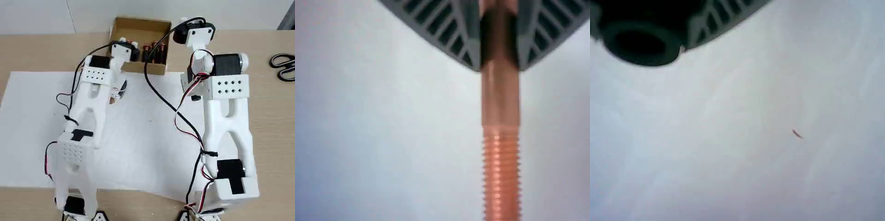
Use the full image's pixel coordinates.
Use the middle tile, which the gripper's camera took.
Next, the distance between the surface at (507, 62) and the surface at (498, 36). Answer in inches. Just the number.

0.4

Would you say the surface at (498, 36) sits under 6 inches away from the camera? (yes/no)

Yes

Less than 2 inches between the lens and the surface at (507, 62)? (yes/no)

No

